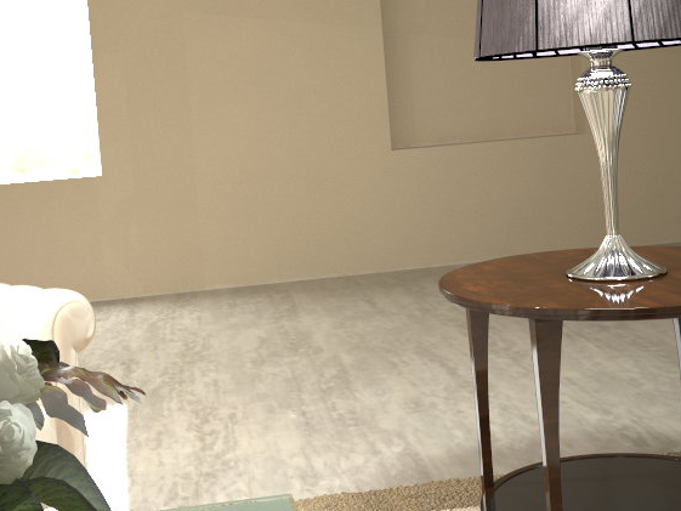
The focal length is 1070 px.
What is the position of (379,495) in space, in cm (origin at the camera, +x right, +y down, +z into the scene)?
(8, 52, 242)

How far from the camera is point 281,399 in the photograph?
328cm

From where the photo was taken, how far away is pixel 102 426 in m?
3.13

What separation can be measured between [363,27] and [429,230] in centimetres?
108

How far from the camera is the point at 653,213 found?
569cm

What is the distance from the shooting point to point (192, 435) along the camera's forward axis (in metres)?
2.99

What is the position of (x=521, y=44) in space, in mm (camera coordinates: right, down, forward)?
(320, -373, 1887)

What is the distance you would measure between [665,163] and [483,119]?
3.20 feet

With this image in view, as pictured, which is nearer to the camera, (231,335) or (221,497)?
(221,497)

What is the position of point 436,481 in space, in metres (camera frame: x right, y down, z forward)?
(0.21, 0.50, 2.47)

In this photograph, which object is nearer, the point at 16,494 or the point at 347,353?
the point at 16,494

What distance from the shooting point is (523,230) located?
5580 millimetres

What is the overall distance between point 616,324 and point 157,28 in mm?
2589

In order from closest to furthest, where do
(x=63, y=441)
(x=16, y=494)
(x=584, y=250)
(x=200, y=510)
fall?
(x=16, y=494) < (x=63, y=441) < (x=584, y=250) < (x=200, y=510)

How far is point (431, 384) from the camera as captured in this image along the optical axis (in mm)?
3336

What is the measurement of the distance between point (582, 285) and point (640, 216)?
152 inches

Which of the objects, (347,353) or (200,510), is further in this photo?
(200,510)

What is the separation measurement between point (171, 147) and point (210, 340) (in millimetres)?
1380

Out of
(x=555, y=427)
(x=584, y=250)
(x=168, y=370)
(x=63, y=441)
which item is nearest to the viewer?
(x=555, y=427)

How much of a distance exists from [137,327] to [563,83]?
2.62m

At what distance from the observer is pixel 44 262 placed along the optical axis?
204 inches

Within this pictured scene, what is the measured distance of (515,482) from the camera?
232 cm

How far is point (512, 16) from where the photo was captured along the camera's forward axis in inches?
74.8
